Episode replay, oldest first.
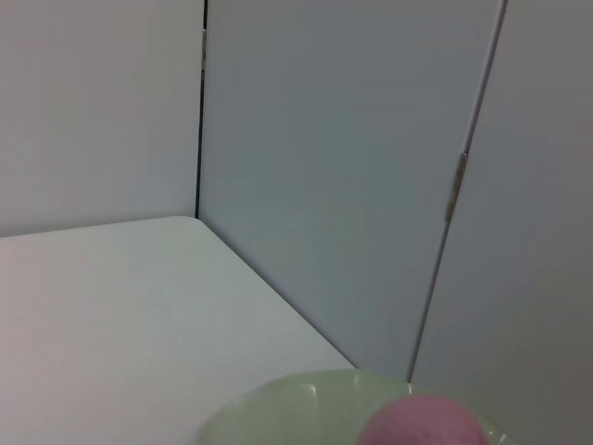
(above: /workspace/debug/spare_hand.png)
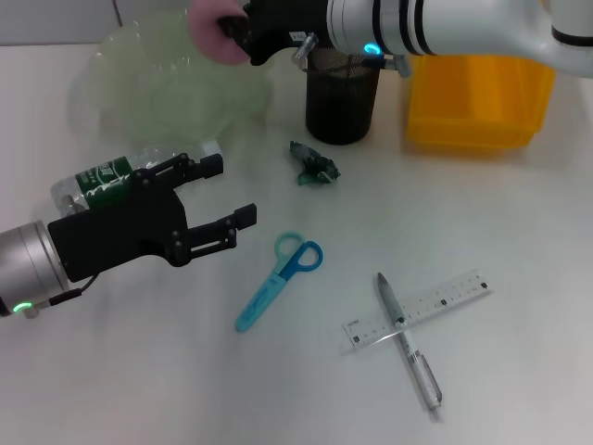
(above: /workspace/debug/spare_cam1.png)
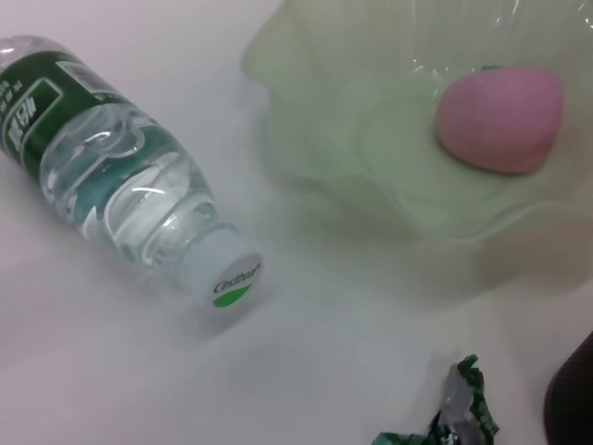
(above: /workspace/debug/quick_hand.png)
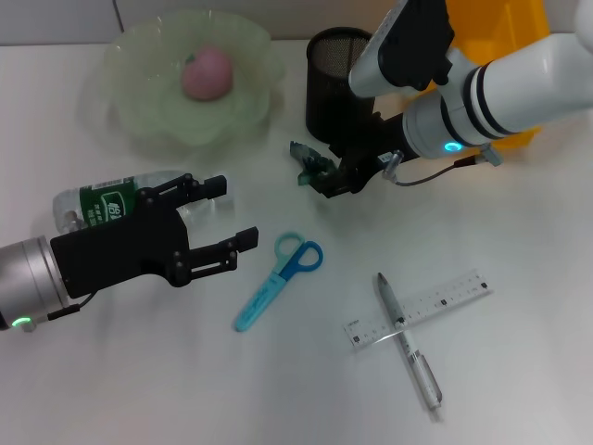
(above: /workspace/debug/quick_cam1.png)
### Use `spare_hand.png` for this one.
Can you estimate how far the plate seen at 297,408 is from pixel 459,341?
11.8 cm.

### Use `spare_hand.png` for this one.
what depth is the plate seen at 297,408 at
35.6 cm.

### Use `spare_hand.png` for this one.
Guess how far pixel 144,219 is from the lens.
70.4 cm.

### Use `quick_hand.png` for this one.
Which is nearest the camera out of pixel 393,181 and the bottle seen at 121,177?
The bottle seen at 121,177.

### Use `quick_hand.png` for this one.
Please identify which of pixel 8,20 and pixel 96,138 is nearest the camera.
Pixel 96,138.

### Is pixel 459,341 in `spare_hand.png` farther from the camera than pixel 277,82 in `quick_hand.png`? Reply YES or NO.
YES.

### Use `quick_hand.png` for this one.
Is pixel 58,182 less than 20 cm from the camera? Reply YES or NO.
NO.

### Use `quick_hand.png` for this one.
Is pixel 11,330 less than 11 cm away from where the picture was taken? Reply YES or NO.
NO.

